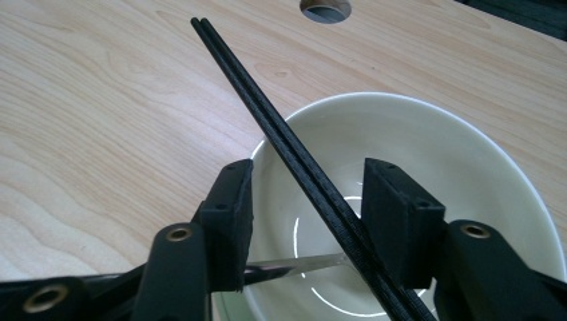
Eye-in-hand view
Input: Looking at this photo, is pixel [540, 217] or the cream bowl located at [468, 174] farther from where the picture was taken? Answer in a sentence.
Output: Between pixel [540, 217] and the cream bowl located at [468, 174], the object deeper in the scene is the cream bowl located at [468, 174].
Input: What's the distance from my viewpoint to pixel [155, 35]? Tell me briefly.
Output: Pixel [155, 35] lies at roughly 9.9 inches from the camera.
Input: Compute the depth of pixel [60, 47] in camera coordinates. Tell me briefly.
Output: Along the camera's viewing axis, pixel [60, 47] is 9.5 inches out.
Input: depth of pixel [55, 87]
Tell me briefly.
Output: Pixel [55, 87] is at a depth of 8.7 inches.
